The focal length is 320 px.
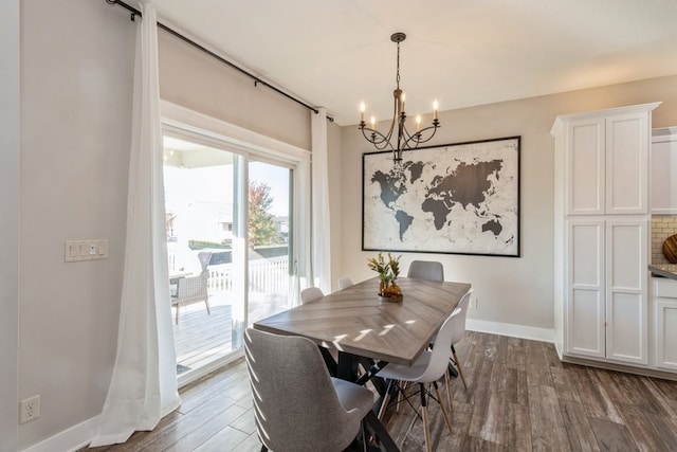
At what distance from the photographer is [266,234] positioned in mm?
3543

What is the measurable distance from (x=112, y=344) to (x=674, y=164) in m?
4.83

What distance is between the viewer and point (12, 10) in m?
1.60

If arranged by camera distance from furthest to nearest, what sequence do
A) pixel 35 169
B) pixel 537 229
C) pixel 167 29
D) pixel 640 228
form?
1. pixel 537 229
2. pixel 640 228
3. pixel 167 29
4. pixel 35 169

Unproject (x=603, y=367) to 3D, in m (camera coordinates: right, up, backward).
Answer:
(2.45, -1.31, -2.94)

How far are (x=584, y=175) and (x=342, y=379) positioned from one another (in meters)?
2.86

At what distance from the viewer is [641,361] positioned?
2766 millimetres

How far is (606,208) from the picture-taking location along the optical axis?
2873 millimetres

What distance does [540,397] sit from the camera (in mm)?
2438

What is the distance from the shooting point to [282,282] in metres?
3.81

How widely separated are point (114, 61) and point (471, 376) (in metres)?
3.59

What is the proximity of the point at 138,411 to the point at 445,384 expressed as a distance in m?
2.15

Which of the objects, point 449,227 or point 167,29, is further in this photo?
point 449,227

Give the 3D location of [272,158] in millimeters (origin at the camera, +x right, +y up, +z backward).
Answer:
(-749, 767, -3613)

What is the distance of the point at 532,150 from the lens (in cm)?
366

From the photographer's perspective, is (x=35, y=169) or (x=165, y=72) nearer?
(x=35, y=169)

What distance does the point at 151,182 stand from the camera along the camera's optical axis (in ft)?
6.91

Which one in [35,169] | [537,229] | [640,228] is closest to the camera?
[35,169]

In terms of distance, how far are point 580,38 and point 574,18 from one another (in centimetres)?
33

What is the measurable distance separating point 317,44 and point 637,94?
10.7 ft

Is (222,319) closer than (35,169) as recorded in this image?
No

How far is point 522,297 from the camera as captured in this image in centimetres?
372

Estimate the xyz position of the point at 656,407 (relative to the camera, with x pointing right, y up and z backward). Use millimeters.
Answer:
(2312, -1316, -2318)
